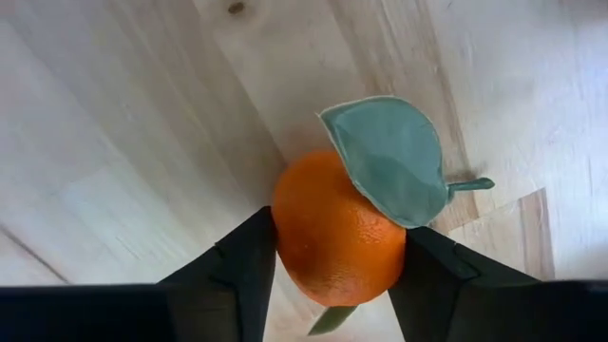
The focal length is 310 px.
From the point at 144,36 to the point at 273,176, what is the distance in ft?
0.183

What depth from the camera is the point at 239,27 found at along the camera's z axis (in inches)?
3.37

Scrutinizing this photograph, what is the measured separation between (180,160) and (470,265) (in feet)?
0.283

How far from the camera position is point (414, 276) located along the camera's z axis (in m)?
0.077

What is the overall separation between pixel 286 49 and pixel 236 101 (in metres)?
0.021

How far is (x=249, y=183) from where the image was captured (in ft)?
0.353

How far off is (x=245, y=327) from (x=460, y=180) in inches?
3.72

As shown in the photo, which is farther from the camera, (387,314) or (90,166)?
(387,314)

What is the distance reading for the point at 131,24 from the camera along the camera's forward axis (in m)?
0.081

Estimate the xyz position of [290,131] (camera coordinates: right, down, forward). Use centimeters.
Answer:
(-0.4, -1.3, 10.1)

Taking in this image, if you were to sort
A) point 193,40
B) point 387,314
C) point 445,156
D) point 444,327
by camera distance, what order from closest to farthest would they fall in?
point 444,327, point 193,40, point 445,156, point 387,314

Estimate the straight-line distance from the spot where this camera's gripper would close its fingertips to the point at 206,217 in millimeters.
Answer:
45

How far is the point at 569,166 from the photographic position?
12.2 cm

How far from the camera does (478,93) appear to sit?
103 millimetres

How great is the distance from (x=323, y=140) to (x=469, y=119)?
5.2 centimetres

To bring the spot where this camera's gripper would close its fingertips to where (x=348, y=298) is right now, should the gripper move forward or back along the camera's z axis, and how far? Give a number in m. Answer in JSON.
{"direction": "back", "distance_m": 0.025}

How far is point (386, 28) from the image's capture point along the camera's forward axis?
0.091 meters

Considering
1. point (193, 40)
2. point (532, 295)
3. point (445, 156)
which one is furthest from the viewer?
point (445, 156)

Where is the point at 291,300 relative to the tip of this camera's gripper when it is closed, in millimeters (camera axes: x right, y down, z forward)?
(-16, 39, 26)

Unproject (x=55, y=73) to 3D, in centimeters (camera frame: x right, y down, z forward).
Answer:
(-6.8, -2.7, 8.4)

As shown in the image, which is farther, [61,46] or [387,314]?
[387,314]

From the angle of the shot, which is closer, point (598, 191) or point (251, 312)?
point (251, 312)

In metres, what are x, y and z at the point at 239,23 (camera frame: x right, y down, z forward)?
(-0.017, -0.041, 0.085)

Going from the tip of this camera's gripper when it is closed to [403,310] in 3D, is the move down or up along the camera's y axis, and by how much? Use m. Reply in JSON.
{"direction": "down", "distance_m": 0.019}

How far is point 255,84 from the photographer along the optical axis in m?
0.093

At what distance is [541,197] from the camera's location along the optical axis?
0.128 meters
